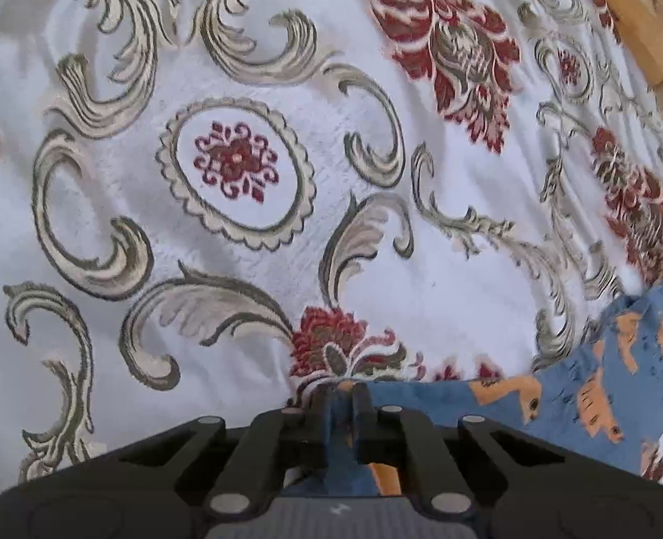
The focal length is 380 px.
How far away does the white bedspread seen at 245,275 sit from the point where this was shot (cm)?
15.5 centimetres from the camera.

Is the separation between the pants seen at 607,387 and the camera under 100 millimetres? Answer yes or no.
No.

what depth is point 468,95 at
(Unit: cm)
Its depth is about 24.2 centimetres.

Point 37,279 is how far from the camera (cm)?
Estimated at 10.8 centimetres.

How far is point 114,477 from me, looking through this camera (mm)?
Point 114,477 sits about 58 millimetres away.

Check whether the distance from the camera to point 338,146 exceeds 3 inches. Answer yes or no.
Yes.

